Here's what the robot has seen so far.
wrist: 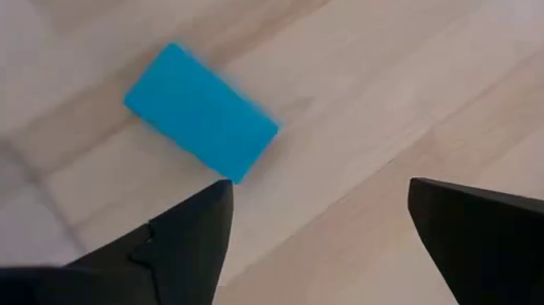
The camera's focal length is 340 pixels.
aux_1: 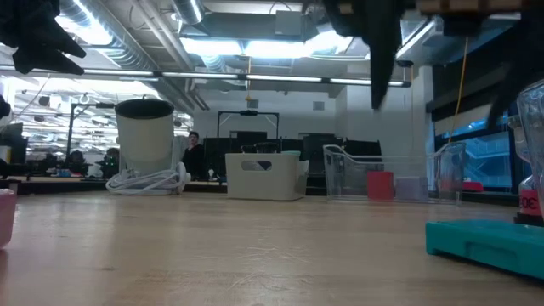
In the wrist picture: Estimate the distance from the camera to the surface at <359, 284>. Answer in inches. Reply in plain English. Its depth is about 8.1 in.
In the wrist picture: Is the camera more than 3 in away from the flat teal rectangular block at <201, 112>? yes
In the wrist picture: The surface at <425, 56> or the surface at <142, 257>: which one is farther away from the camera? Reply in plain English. The surface at <425, 56>.
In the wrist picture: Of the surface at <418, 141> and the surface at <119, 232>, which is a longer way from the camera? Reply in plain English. The surface at <418, 141> is further away.
